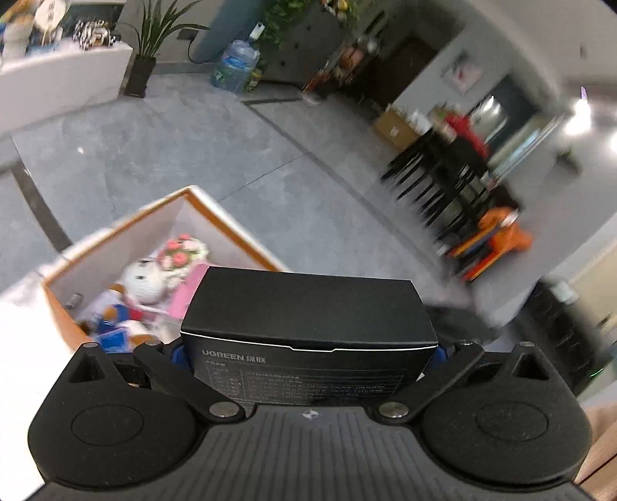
distance camera the spot at pixel (390, 37)
1: 2.64 m 2: 1.75 m 3: 3.98 m
-> 3
Estimate how far from the lens the spot at pixel (303, 75) is.
1: 0.86 m 2: 2.65 m 3: 4.66 m 4: 1.51 m
-> 2
How much farther off is the spot at pixel (436, 44) than the spot at pixel (342, 299)?
1: 3.30 m 2: 6.54 m
-> 1
Find the distance between the spot at pixel (247, 222) and the camera.
1: 0.57 m 2: 1.17 m 3: 0.28 m 4: 2.41 m
-> 2
Camera-to-spot at pixel (200, 74) range?
1: 2.57 m 2: 1.80 m
-> 2
Compute the depth of the spot at pixel (303, 375) in camera coordinates.
1: 0.05 m 2: 0.10 m
-> 2
I want to know how far the spot at pixel (247, 222) is from the spot at pixel (303, 75).
1: 0.87 m 2: 2.35 m 3: 3.87 m 4: 1.43 m
-> 2
